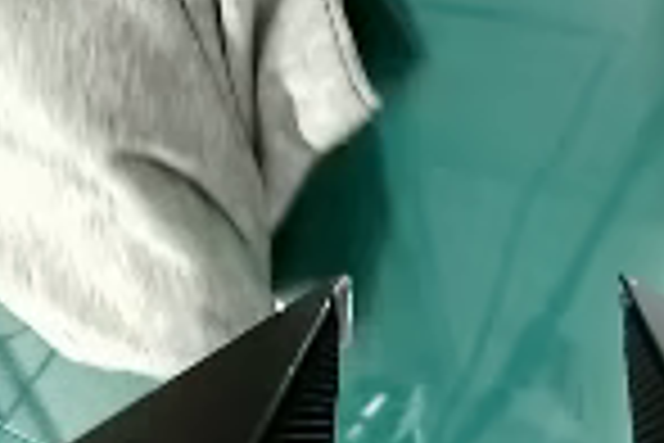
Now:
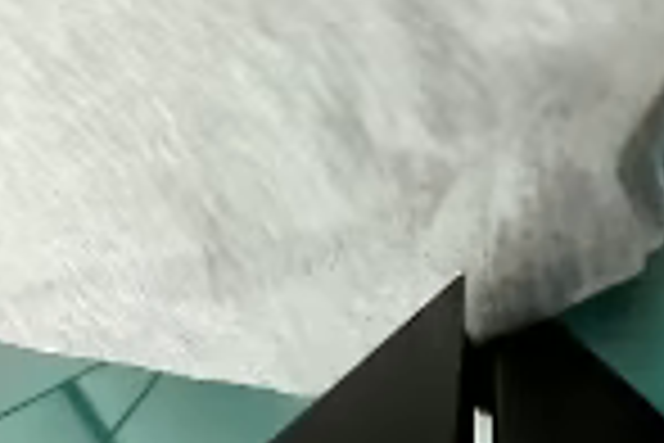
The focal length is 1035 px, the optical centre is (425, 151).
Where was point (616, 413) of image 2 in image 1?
on the gripper
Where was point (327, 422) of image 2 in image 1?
on the gripper
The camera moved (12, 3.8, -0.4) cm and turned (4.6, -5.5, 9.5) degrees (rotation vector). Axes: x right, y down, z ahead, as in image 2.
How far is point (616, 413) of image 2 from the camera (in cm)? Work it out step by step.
Match in image 1: it moves with the camera, so can't triangulate
Depth ≈ 11.8 cm
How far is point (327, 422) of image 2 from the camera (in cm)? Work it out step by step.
Match in image 1: it moves with the camera, so can't triangulate
Depth ≈ 11.4 cm
